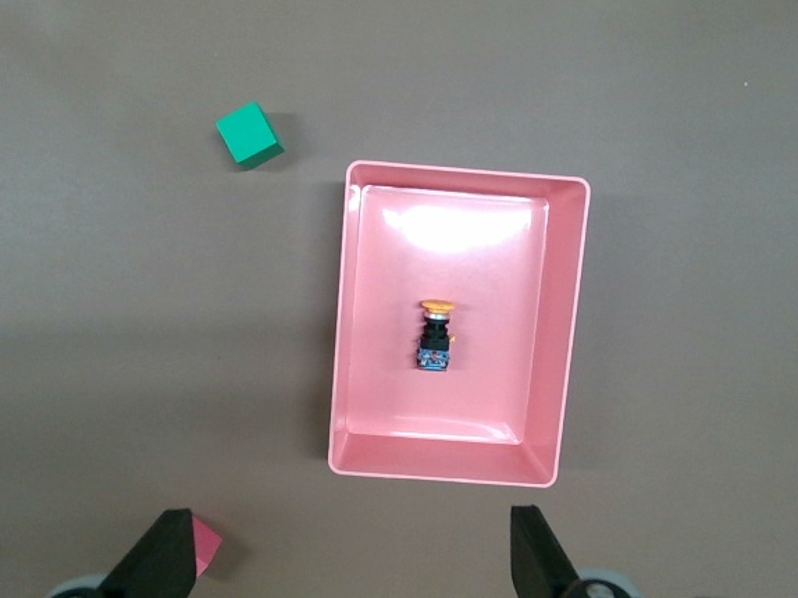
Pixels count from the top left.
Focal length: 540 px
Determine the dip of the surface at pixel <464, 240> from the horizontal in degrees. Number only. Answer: 1
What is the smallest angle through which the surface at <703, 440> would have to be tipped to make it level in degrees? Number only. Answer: 0
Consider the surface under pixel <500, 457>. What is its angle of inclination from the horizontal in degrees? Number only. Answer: 85
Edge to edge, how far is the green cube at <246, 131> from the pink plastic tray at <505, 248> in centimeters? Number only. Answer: 8.5
